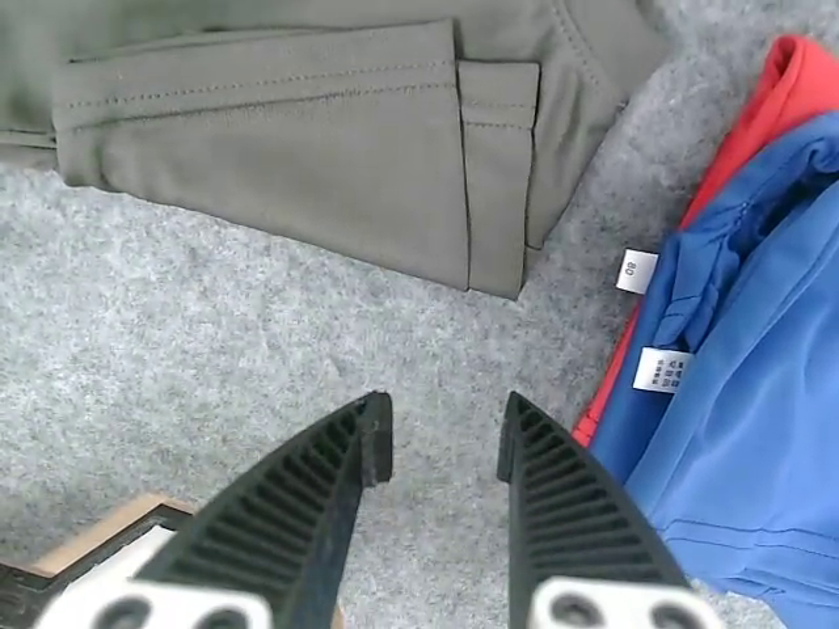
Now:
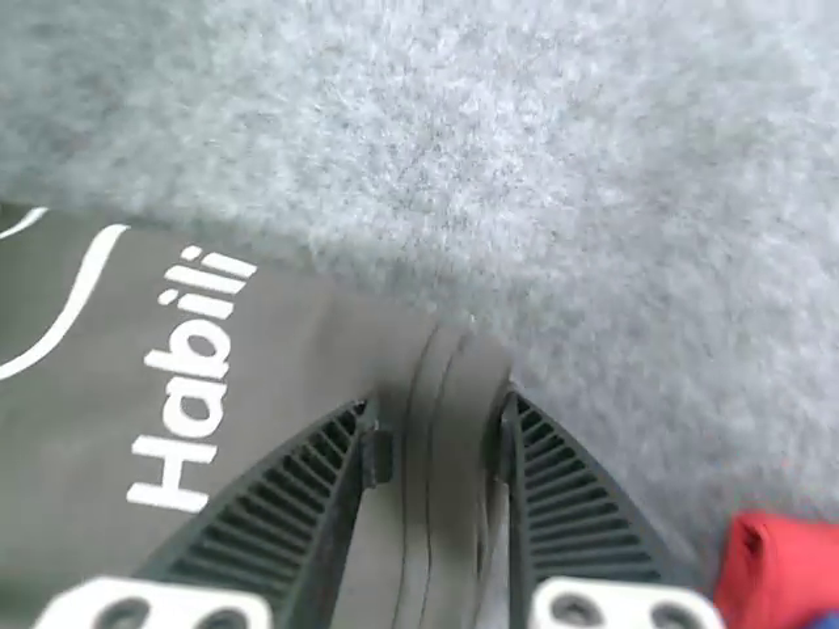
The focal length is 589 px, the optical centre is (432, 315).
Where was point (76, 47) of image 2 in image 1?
out of view
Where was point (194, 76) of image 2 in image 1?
out of view
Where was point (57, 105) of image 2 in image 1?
out of view
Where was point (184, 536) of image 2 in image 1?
on the gripper
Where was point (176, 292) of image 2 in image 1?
out of view
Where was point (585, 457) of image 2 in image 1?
on the gripper
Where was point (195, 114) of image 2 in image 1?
out of view
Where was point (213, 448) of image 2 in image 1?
out of view
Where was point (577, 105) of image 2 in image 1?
out of view
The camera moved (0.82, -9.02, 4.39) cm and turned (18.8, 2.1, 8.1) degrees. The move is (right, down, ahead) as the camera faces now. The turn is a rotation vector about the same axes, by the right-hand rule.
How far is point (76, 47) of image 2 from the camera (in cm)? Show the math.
Match in image 1: out of view, so can't triangulate
Depth ~ 16.5 cm
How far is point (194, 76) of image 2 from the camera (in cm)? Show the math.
Match in image 1: out of view, so can't triangulate
Depth ~ 16.9 cm
